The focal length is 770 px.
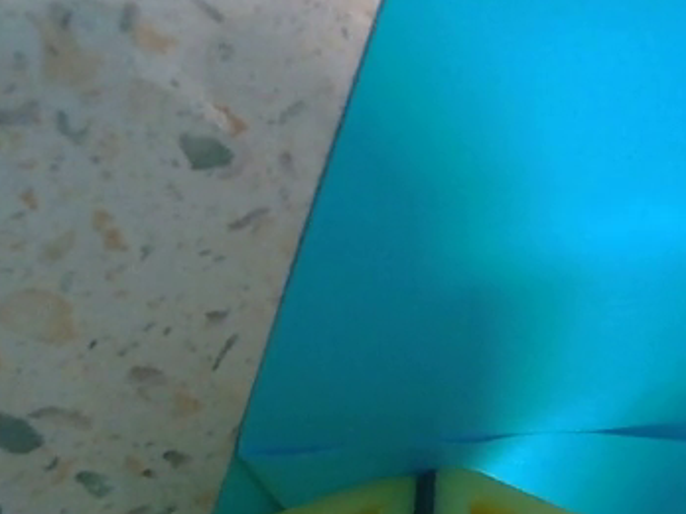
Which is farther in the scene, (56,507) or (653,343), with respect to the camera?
(653,343)

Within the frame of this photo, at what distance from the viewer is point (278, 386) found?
74mm

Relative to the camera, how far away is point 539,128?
0.256ft

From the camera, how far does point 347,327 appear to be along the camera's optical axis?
2.97 inches

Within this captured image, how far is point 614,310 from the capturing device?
0.100m

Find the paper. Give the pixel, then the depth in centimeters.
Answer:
(645, 127), 8.7 centimeters

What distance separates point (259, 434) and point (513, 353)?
0.034 m

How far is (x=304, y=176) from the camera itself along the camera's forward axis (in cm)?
6.4

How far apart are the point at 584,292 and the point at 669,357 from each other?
28mm

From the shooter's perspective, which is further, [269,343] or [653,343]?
[653,343]

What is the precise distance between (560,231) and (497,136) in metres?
0.018

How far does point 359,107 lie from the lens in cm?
6.4

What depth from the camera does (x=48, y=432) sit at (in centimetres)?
6.3

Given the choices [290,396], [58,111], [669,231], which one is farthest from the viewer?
[669,231]

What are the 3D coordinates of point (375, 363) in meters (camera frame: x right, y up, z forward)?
(0.004, -0.011, 0.080)

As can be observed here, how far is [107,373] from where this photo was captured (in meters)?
0.064

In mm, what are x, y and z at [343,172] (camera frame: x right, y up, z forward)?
(0, 7, 66)
